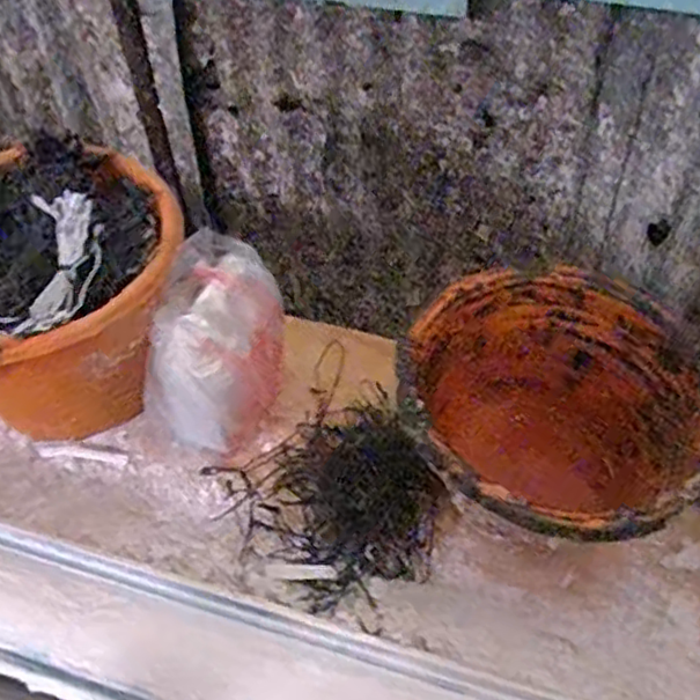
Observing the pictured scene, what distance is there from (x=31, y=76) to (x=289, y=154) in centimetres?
58.4

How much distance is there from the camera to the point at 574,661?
587 mm

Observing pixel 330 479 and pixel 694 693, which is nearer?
pixel 694 693

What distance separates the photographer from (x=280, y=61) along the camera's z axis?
3.874ft

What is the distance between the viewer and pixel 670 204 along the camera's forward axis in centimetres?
114.8

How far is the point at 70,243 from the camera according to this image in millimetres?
694

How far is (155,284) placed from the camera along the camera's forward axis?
64.7 cm

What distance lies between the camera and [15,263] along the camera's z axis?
2.218 ft

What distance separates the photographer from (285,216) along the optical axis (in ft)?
4.59

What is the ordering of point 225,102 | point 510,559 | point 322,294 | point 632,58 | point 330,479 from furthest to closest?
point 322,294
point 225,102
point 632,58
point 330,479
point 510,559

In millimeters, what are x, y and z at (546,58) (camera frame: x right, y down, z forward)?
(265, -393, 1017)

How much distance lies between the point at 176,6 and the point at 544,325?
838 millimetres

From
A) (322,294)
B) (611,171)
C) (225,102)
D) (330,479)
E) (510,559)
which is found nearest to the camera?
(510,559)

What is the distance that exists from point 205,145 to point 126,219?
2.320 ft

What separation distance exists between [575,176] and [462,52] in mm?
262

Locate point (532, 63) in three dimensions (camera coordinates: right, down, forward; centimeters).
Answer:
(24.9, -39.1, 102.8)

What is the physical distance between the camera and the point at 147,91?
129.9 centimetres

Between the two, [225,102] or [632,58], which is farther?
[225,102]

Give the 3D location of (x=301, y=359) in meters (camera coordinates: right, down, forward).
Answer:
(-0.053, 0.010, 0.822)

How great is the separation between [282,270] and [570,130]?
60.5 cm

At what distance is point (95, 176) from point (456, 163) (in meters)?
0.66

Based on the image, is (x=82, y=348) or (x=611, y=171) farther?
(x=611, y=171)

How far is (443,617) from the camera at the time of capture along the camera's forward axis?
638 mm
